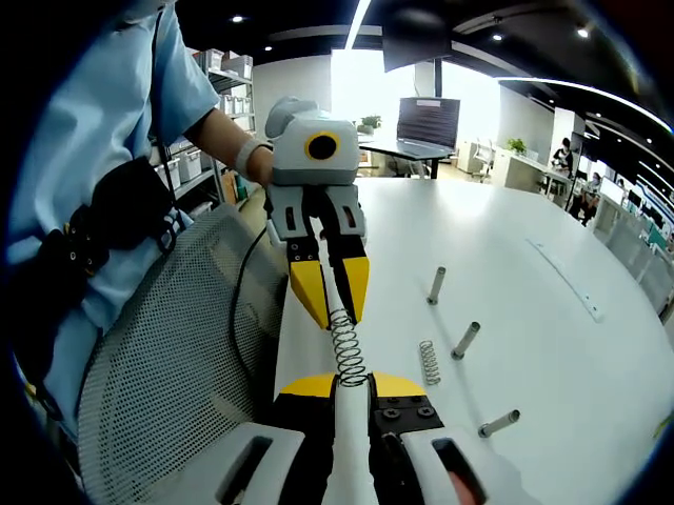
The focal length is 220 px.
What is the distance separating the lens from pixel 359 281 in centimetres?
16.2

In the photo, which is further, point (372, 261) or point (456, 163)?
point (456, 163)

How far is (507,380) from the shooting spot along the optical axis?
0.630 ft

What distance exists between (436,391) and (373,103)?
4368mm

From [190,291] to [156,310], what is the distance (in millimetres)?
51

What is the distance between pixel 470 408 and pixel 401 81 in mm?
4576

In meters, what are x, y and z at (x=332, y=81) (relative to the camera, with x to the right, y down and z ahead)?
(-0.258, -3.376, 2.974)

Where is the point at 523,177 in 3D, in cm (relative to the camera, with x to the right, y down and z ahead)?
(291.9, -151.0, 259.1)

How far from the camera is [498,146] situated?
3.136 metres

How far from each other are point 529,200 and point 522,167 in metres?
3.028

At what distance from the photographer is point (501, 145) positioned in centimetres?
334.6

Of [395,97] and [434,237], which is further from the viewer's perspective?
[395,97]

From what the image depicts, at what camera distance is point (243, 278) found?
0.974 ft

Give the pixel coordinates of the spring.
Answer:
[345, 349]

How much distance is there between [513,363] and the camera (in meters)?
0.207

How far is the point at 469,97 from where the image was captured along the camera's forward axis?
2.923 meters

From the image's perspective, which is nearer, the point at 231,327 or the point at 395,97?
the point at 231,327

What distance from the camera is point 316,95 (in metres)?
3.122
